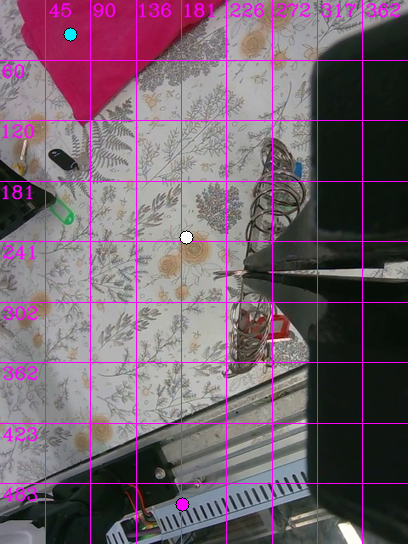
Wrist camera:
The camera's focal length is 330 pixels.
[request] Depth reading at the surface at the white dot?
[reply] 0.420 meters
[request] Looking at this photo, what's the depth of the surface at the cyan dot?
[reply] 0.446 meters
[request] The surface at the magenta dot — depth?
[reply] 0.428 meters
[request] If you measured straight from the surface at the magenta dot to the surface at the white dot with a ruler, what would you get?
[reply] 0.346 meters
